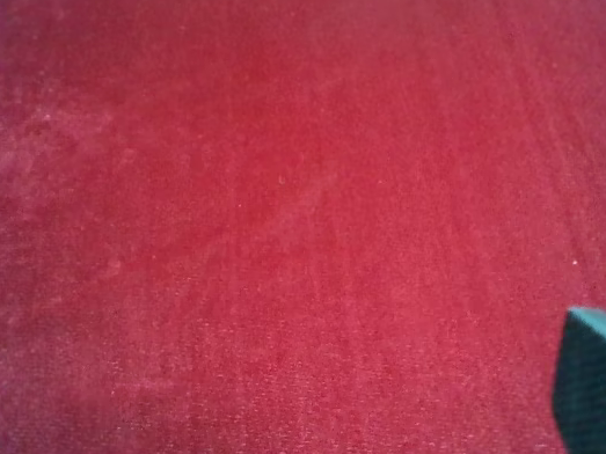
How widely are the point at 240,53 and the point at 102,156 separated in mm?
121

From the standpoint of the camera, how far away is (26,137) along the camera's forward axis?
1.554 feet

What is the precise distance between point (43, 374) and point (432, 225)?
230 mm

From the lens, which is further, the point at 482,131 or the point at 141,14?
the point at 141,14

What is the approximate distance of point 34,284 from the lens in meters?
0.413

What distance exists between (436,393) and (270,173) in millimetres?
168

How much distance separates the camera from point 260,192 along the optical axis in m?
0.435

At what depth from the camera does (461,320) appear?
1.248 feet

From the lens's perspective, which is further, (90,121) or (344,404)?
(90,121)

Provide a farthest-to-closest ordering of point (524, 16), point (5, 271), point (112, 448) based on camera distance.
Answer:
point (524, 16), point (5, 271), point (112, 448)

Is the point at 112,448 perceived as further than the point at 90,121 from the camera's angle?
No

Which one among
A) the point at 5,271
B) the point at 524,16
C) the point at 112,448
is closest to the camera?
the point at 112,448

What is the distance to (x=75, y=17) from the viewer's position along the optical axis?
1.746 ft

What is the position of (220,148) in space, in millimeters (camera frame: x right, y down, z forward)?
(-53, -50, 456)

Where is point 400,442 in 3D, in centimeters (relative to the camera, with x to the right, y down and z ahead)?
(4.8, 10.5, 34.9)

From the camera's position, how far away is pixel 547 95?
1.504ft

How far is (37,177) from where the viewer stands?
0.455 metres

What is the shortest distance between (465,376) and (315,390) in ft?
0.252

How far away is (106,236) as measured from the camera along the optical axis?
42.6cm

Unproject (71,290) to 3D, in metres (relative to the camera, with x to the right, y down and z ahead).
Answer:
(-0.132, 0.036, 0.409)

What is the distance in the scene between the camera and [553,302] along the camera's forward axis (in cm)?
38.2

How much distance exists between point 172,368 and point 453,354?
0.148 m
